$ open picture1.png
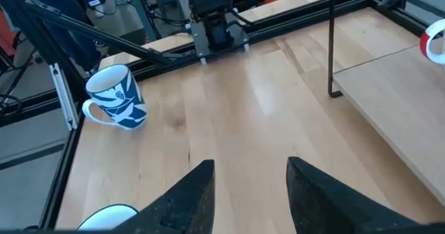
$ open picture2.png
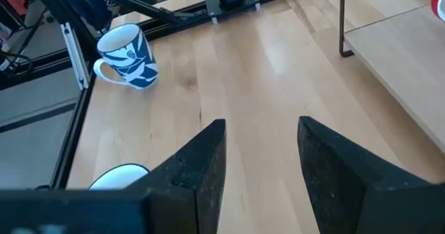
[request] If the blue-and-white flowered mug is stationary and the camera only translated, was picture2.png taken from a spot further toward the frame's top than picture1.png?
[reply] No
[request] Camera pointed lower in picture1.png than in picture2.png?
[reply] No
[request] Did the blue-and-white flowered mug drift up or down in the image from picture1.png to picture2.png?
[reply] Up
